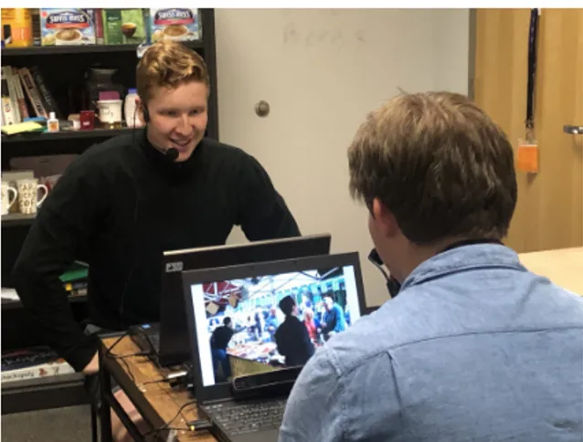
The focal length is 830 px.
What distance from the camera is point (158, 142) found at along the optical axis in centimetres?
222

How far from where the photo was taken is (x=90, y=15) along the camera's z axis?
10.5ft

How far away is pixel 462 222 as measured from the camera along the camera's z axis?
0.95 m

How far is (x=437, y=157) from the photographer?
939mm

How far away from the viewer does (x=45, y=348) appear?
3.52 metres

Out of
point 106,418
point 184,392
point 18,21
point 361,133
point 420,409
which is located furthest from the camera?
point 18,21

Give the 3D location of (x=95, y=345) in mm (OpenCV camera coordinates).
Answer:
(-521, 332, 2195)

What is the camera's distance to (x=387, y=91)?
3.88 m

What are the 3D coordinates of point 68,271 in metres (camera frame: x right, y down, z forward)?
(-0.90, 0.20, 3.32)

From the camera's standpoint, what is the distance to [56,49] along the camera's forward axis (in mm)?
3160

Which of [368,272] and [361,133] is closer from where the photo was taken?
[361,133]

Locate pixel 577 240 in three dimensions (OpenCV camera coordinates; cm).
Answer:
(109, 7, 314)

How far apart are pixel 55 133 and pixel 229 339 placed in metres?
1.91

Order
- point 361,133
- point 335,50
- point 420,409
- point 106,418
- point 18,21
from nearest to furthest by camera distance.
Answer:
point 420,409
point 361,133
point 106,418
point 18,21
point 335,50

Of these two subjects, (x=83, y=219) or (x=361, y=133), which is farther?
(x=83, y=219)

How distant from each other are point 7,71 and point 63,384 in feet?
4.18

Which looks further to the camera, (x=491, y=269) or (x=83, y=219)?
(x=83, y=219)

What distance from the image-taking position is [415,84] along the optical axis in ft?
12.9

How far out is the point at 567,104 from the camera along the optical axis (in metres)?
3.12

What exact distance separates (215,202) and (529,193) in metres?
1.59

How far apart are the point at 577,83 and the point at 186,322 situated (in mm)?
2048

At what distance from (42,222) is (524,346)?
1.57 m

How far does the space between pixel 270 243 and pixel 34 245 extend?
0.78 meters
